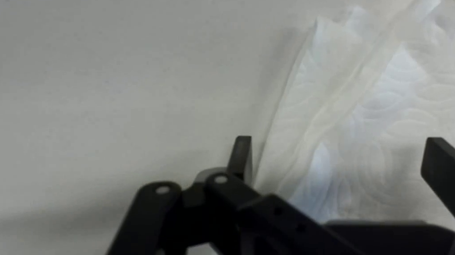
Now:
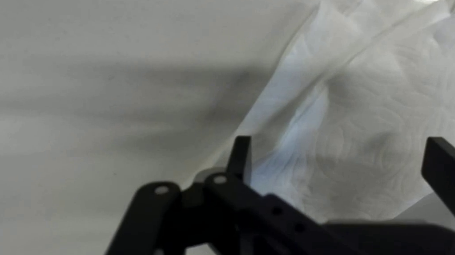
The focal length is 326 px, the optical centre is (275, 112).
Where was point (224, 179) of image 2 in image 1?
on the gripper
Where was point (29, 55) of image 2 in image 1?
[88, 120]
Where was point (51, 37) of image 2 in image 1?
[108, 99]
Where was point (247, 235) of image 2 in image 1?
on the gripper
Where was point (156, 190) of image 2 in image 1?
on the gripper
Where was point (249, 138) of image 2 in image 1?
on the gripper
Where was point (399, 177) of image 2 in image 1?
out of view
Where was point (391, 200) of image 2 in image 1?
out of view
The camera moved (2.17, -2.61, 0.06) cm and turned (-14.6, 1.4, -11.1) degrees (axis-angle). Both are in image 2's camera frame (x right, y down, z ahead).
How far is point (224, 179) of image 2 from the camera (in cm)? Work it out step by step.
Match in image 1: it moves with the camera, so can't triangulate
Depth by eye ≈ 11.5 cm
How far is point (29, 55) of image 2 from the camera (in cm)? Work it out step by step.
Match in image 1: (88, 120)
Lens distortion: small
Corrected for the turn = (88, 120) rotated by (14.6, -1.4, 11.1) degrees = (80, -4)
Disparity in y = -4 - 55 = -59 px
Pixels from centre = -4 - 112 = -116 px
Depth = (focal length · move down - pixels from centre · move ahead) / disparity = (326 · (-2.61) - (-116) · 0.06) / (-59) = (-850.86 - (-6.96)) / (-59) = -843.9 / (-59) = 14.3 cm
